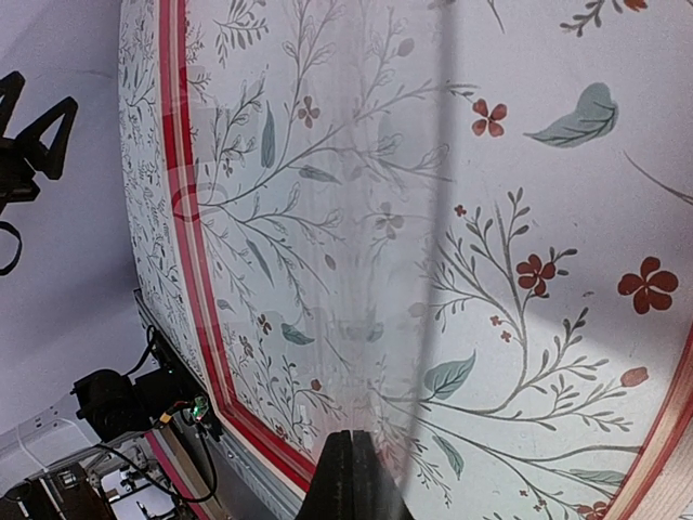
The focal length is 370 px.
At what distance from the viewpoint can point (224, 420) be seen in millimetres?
315

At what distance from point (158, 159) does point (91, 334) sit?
41.5 cm

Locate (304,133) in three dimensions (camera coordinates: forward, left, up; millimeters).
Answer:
(160, 20, 56)

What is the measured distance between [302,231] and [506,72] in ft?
0.39

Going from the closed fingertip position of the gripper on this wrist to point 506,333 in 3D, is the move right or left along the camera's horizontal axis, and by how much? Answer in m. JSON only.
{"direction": "right", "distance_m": 0.052}

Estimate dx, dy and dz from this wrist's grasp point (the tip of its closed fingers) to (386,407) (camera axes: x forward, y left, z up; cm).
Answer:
(7.6, -1.7, -2.1)

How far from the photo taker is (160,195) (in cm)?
33.4

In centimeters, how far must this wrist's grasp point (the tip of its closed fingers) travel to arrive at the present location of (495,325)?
6.2

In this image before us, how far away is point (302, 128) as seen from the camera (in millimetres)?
160

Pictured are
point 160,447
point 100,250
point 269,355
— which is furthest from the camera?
point 160,447

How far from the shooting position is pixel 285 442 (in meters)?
0.27

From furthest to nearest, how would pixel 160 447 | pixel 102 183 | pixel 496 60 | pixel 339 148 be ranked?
1. pixel 160 447
2. pixel 102 183
3. pixel 339 148
4. pixel 496 60

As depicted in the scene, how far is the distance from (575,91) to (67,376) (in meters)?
0.76

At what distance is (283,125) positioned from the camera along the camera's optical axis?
170mm

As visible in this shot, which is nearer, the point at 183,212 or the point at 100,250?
the point at 183,212

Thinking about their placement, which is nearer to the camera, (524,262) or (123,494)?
(524,262)

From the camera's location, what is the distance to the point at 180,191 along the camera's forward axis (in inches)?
10.24

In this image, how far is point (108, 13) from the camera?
0.38 meters

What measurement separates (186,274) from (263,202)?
0.13 meters

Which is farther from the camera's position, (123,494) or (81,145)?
(123,494)

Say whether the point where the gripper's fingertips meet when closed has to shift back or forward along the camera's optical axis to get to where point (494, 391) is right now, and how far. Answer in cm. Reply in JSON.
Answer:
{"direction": "forward", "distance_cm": 3.0}

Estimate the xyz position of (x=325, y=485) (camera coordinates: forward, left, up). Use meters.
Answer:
(0.066, 0.005, -0.047)

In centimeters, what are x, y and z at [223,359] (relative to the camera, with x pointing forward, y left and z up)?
(30.8, 11.2, -9.0)

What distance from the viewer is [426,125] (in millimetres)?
116

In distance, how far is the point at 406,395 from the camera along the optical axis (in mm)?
158

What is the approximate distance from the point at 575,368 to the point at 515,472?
58 millimetres

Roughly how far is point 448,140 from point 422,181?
1.8 cm
